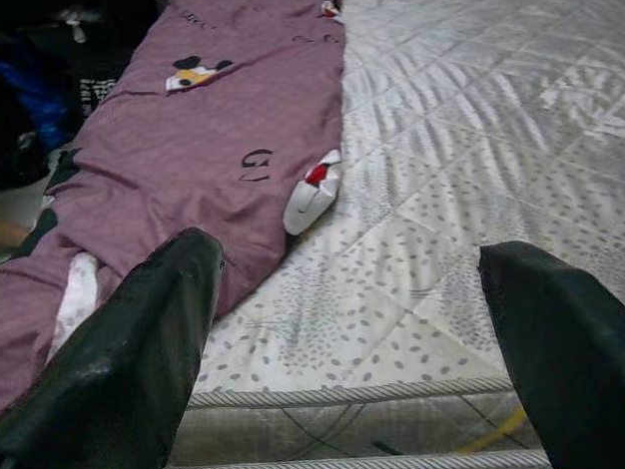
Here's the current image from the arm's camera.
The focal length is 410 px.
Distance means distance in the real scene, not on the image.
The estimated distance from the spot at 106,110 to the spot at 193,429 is 57 cm.
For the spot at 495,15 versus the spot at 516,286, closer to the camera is the spot at 516,286.
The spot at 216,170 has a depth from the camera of 53 cm.
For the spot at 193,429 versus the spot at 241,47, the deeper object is the spot at 241,47.
